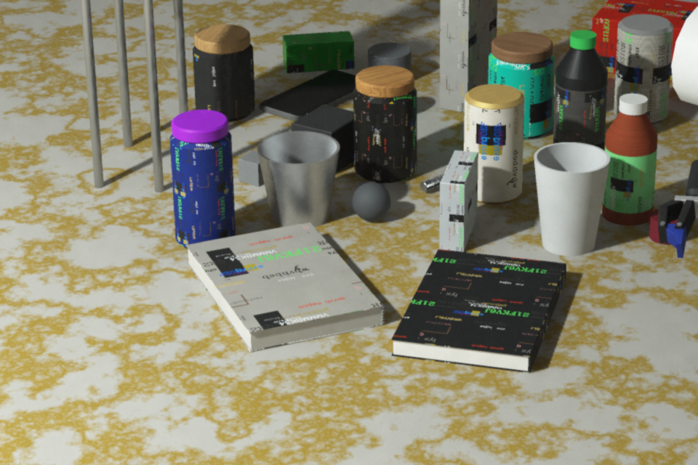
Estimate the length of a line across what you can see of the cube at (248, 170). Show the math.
True span: about 3.4 cm
Edge pixels: (245, 155), (252, 184)
Span in pixels = sqrt((252 - 245)^2 + (184 - 155)^2) = 30 px
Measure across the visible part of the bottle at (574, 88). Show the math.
True span: about 5.9 cm
Edge pixels: (555, 88), (606, 90)
Span in pixels = sqrt((606 - 555)^2 + (90 - 88)^2) = 51 px
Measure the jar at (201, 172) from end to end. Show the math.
True span: about 14.0 cm
Edge pixels: (198, 109), (206, 241)
Span in pixels = sqrt((206 - 198)^2 + (241 - 109)^2) = 132 px
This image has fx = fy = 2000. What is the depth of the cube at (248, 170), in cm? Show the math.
Depth = focal length * true span / span in pixels = 2000 * 3.4 / 30 = 226.7 cm
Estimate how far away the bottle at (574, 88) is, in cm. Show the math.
Depth = focal length * true span / span in pixels = 2000 * 5.9 / 51 = 231.4 cm
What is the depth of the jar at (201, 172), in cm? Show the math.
Depth = focal length * true span / span in pixels = 2000 * 14.0 / 132 = 212.1 cm
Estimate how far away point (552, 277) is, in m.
2.044
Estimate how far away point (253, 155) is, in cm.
230.3
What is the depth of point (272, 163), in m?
2.154
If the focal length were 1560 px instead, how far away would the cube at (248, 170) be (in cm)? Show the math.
Depth = focal length * true span / span in pixels = 1560 * 3.4 / 30 = 176.8 cm
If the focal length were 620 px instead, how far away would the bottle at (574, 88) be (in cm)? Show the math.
Depth = focal length * true span / span in pixels = 620 * 5.9 / 51 = 71.7 cm
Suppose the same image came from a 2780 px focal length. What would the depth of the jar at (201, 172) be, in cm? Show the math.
Depth = focal length * true span / span in pixels = 2780 * 14.0 / 132 = 294.8 cm
